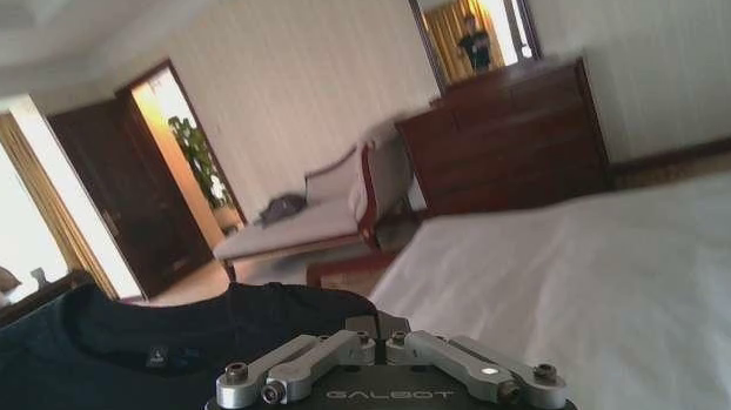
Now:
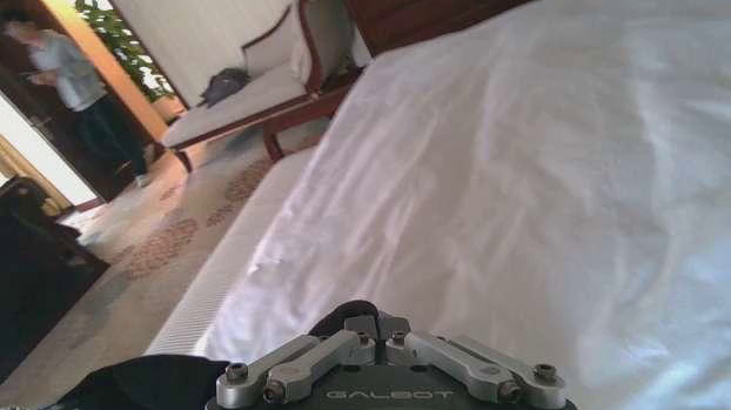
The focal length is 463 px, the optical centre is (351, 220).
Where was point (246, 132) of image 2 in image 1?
[294, 256]
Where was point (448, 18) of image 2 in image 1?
[506, 179]
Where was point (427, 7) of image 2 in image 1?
[486, 167]
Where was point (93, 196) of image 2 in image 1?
[138, 293]
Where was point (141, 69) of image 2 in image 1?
[211, 179]
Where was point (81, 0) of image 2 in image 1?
[175, 118]
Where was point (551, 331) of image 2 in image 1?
out of view
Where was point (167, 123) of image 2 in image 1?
[223, 231]
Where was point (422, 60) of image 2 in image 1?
[476, 239]
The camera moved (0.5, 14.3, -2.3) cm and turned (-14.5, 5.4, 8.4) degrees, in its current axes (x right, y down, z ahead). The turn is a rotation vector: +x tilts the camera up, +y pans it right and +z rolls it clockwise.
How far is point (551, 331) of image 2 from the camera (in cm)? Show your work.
In image 1: out of view, so can't triangulate
Estimated depth ≈ 50.9 cm
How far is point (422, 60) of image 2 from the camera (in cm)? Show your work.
In image 1: (476, 239)
Lens distortion: small
With the camera's turn undone = (476, 239) rotated by (14.5, -5.4, -8.4) degrees = (426, 106)
Shift in y = 106 - 60 = 46 px
Pixels from centre = 106 - 220 = -114 px
Depth = (focal length × move down - pixels from centre × move ahead) / shift = (463 × 14.3 - (-114) × (-2.3)) / 46 = (6620.9 - 262.2) / 46 = 6358.7 / 46 = 138.2 cm
